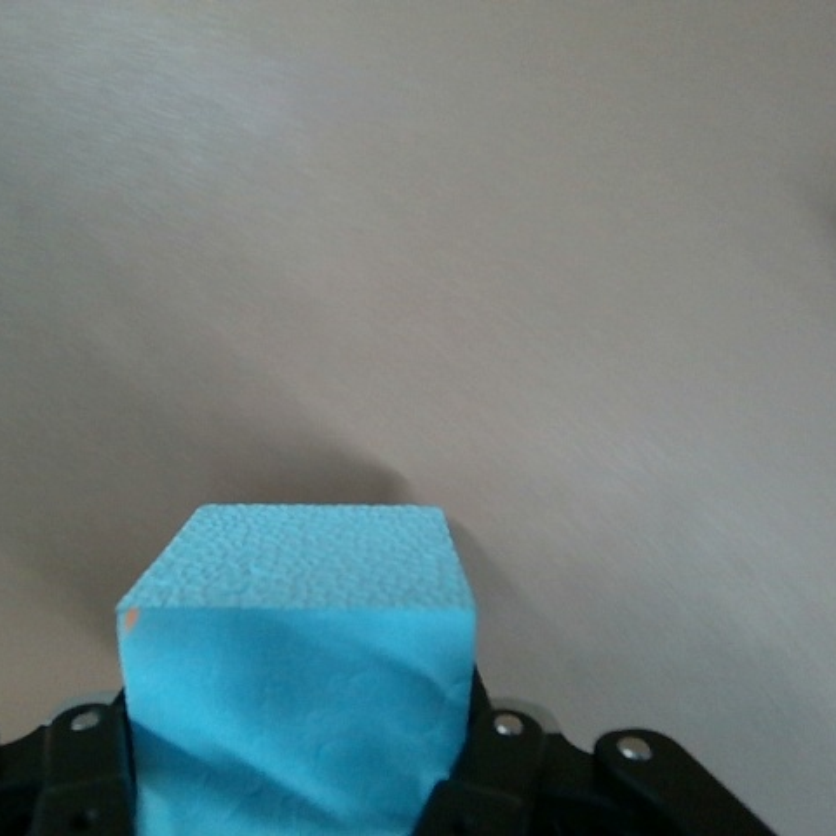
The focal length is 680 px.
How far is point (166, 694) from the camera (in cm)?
11.2
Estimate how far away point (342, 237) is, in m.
0.17
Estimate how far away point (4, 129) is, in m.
0.17
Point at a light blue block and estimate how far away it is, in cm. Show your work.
Position in the image: (300, 636)
Endpoints: (122, 670), (472, 670)
Size in the image = 472 − 122 = 350 px
True size ≈ 5.8 cm
Depth = focal length × true size ÷ size in the image = 680 × 5.8 ÷ 350 = 11.3 cm
